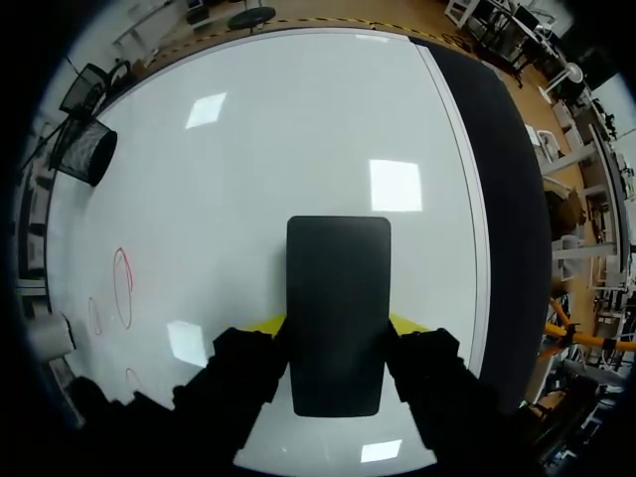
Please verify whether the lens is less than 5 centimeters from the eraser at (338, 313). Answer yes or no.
no
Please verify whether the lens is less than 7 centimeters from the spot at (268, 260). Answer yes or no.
no
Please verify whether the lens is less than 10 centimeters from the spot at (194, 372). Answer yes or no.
no
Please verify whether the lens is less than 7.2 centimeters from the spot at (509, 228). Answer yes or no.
no
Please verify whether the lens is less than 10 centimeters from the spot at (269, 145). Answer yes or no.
no
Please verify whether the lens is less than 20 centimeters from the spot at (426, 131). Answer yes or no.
yes
